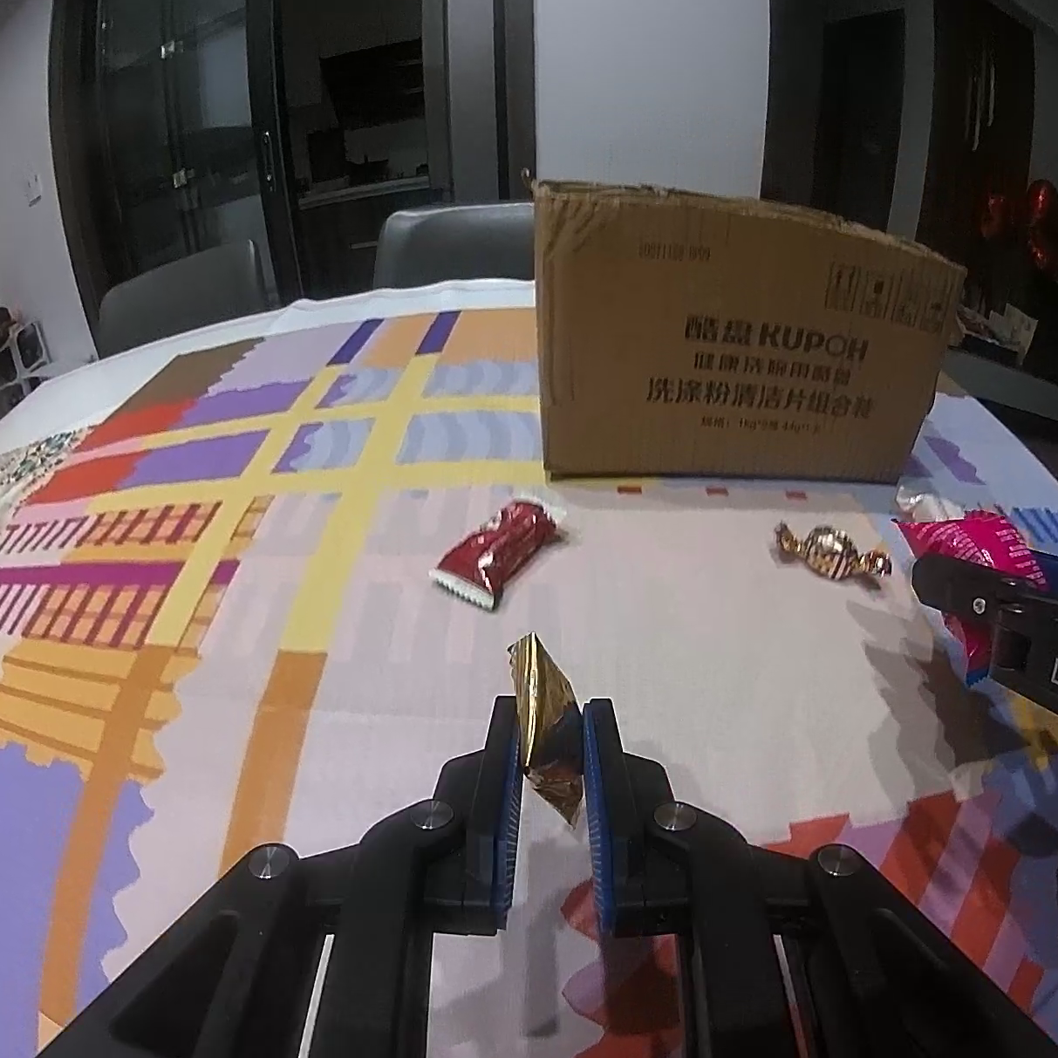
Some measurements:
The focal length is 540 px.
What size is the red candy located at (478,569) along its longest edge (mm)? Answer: 58 millimetres
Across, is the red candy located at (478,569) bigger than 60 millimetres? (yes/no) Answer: No
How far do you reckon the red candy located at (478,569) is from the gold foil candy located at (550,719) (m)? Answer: 0.126 metres
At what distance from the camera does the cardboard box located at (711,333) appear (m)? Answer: 0.229 metres
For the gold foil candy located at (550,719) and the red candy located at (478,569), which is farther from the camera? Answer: The red candy
